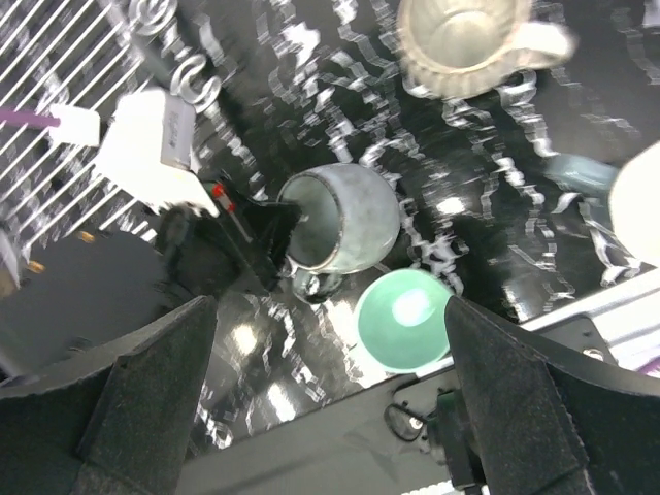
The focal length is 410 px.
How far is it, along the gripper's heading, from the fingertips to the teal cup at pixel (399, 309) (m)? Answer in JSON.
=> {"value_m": 0.133}
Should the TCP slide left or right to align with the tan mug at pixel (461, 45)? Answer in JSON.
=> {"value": "right"}
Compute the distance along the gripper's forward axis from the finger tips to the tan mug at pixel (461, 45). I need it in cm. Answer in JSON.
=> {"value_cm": 29.2}
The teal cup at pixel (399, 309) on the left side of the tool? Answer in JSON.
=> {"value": false}
